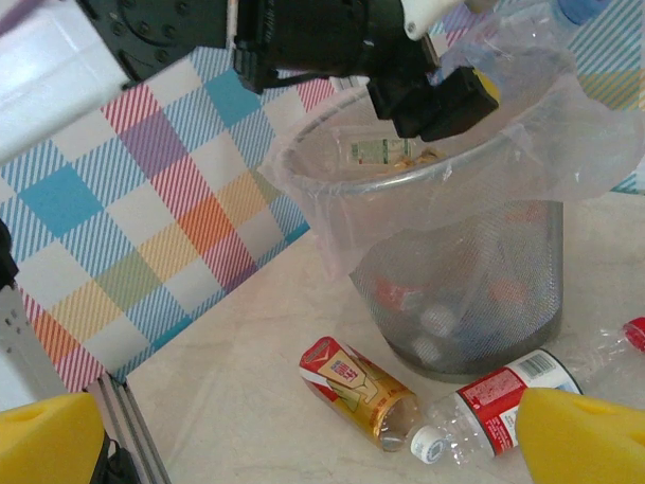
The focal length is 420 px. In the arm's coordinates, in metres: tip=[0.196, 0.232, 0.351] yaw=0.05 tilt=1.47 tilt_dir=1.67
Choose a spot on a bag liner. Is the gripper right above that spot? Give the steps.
Bag liner: at (592, 138)
Going straight down, the gripper lands: below the picture
Gap right in the picture ≈ 0.183 m
Gap up in the picture ≈ 0.229 m
Picture right, in the arm's axes = (cos(yaw), sin(yaw)) = (cos(0.05), sin(0.05)) = (0.999, 0.050)
Picture up, in the arm's axes = (-sin(yaw), cos(yaw)) = (-0.050, 0.999)
Move = gap right × picture right + gap up × picture up = 0.183 × (0.999, 0.050) + 0.229 × (-0.050, 0.999) = (0.171, 0.238) m
Target = tip + move = (0.196, 0.232) + (0.171, 0.238) = (0.367, 0.470) m
Distance to move = √(0.171² + 0.238²) = 0.293 m
Lined up (within 0.02 m)? 0.293 ≥ 0.02, so no
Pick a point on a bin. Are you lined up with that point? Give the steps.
Bin: at (465, 222)
Going straight down, the gripper lands: below the picture
Gap right in the picture ≈ 0.087 m
Gap up in the picture ≈ 0.227 m
Picture right, in the arm's axes = (cos(yaw), sin(yaw)) = (cos(0.05), sin(0.05)) = (0.999, 0.050)
Picture up, in the arm's axes = (-sin(yaw), cos(yaw)) = (-0.050, 0.999)
Move = gap right × picture right + gap up × picture up = 0.087 × (0.999, 0.050) + 0.227 × (-0.050, 0.999) = (0.076, 0.231) m
Target = tip + move = (0.196, 0.232) + (0.076, 0.231) = (0.272, 0.463) m
Distance to move = √(0.076² + 0.231²) = 0.243 m
Lined up (within 0.02 m)? 0.243 ≥ 0.02, so no
